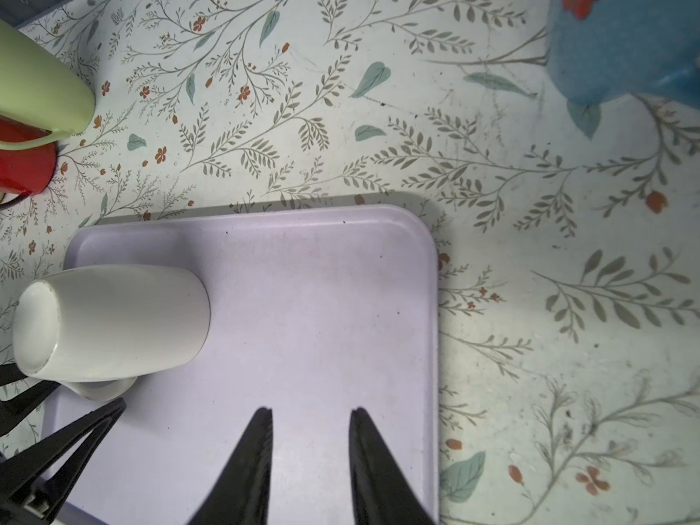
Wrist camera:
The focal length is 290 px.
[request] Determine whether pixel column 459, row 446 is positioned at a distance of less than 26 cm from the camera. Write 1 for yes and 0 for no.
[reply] 1
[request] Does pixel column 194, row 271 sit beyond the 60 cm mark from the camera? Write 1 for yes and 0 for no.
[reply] 0
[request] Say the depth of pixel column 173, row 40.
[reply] About 28.7 cm.
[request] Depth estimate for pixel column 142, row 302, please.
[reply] 18.4 cm.
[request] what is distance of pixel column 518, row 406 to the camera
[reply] Roughly 17.8 cm.
